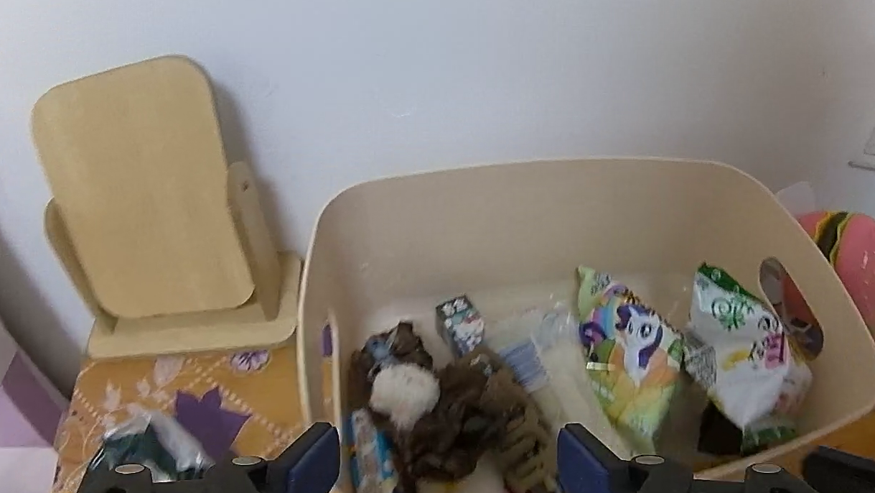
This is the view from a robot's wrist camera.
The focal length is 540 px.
1. Using only one horizontal arrow key, which one, right or left, walks a crosshair from the white pompom onto the dark green packet at (151, 447)?
left
2. Drag the dark green packet at (151, 447) horizontally toward the nearest side edge of the frame. Which of its sides is at the back, left or right?
right
3. Should a person facing the camera turn left to look at the beige bin at (596, 181)?
yes
